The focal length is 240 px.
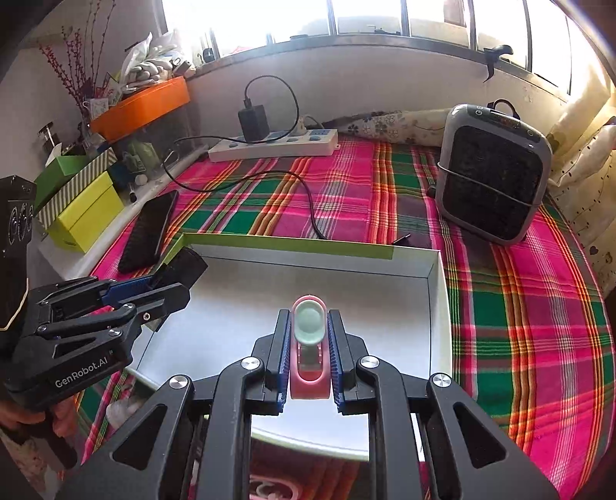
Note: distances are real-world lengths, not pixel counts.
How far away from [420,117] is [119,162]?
68.9cm

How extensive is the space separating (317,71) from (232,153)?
0.242 meters

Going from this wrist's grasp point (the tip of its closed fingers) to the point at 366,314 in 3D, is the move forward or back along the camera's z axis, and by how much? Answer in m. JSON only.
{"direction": "forward", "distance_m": 0.047}

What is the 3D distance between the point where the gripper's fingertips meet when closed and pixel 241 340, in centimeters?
7.6

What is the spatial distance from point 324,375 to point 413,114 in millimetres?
423

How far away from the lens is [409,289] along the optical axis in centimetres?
18.3

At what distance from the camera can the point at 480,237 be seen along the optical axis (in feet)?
0.687

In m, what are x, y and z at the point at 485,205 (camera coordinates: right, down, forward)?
(0.177, -0.052, 0.180)

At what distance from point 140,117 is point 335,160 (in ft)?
1.355

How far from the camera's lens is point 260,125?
389mm

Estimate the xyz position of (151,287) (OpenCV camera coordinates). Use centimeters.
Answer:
(-11.8, 2.3, 15.3)

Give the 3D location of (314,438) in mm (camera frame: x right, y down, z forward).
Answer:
(6, 117, 120)

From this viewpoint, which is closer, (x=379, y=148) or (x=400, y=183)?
(x=400, y=183)

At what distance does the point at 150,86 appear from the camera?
313 millimetres

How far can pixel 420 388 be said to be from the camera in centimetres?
6.7

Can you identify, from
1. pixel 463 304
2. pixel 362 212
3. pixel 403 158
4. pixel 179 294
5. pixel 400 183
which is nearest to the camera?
pixel 179 294

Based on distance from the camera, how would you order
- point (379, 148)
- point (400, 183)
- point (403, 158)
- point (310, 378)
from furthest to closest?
point (379, 148) → point (403, 158) → point (400, 183) → point (310, 378)

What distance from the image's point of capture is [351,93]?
1.257 ft

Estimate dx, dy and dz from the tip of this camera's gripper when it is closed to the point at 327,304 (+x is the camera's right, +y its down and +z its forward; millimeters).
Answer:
(16, 1, 57)

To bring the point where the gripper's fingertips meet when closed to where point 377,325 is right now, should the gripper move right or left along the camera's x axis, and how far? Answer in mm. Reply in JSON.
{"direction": "right", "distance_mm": 53}

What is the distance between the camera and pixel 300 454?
11.3 cm

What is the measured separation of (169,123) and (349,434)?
64.6cm

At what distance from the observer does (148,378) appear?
0.156 meters

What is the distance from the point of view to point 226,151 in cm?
41.5

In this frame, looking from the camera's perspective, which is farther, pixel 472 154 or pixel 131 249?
pixel 131 249

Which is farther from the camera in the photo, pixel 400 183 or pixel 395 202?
pixel 400 183

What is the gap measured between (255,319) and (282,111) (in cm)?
46.1
